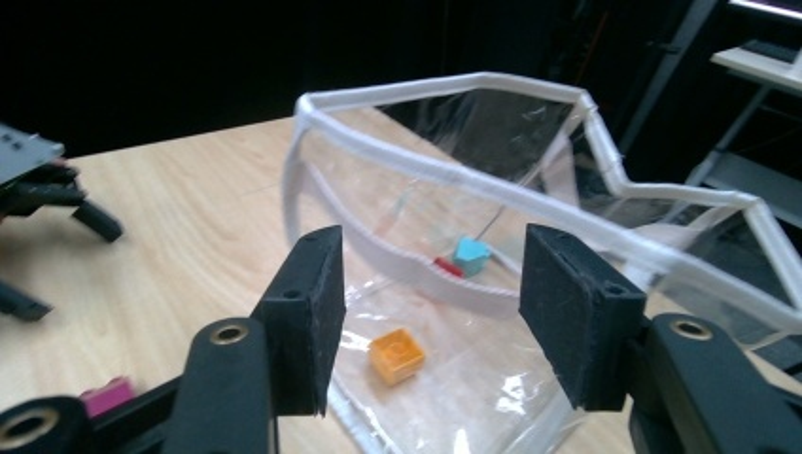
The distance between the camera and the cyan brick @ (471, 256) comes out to 0.411 metres.
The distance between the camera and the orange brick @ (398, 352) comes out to 0.321 metres.
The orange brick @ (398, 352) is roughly 0.040 metres across.
